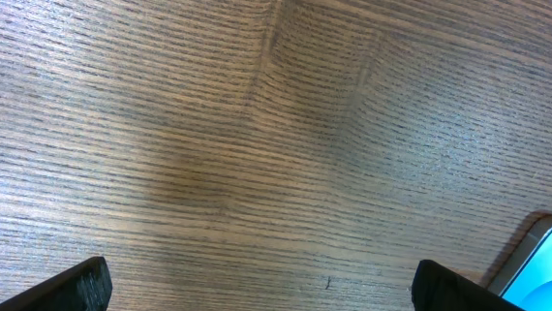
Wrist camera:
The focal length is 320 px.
At what distance from the camera does the surface at (324, 47) appear? Use a full sentence. The depth of the surface at (324, 47) is 11.0 cm.
From the camera, how far is the surface at (105, 151)? Use a full sentence. The distance between the lens and the surface at (105, 151) is 10.9 cm.
Depth of the surface at (163, 256) from the viewer? Use a full sentence. The surface at (163, 256) appears at a camera distance of 12.7 cm.
Has the surface at (373, 139) got more than 23 cm of space between it and the camera? Return a boolean. false
Report the point-to-point distance between the surface at (373, 139) and the surface at (369, 53). Use a full sentence. Between the surface at (373, 139) and the surface at (369, 53), the distance is 3.2 cm.
The surface at (369, 53) is how far from the camera? Use a full sentence. The estimated depth of the surface at (369, 53) from the camera is 11.3 cm.
